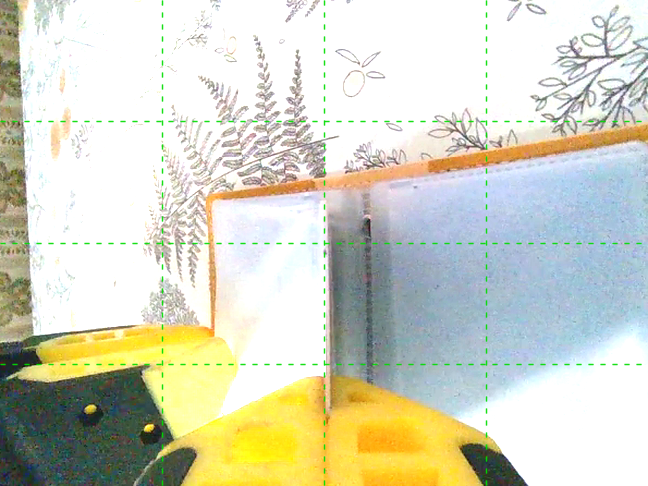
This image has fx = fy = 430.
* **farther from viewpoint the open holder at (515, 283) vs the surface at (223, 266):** The surface at (223, 266)
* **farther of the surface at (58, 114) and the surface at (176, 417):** The surface at (58, 114)
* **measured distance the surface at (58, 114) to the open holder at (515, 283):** 416 millimetres
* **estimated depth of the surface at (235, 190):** 174 millimetres
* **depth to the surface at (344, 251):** 125 millimetres
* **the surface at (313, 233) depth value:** 130 millimetres
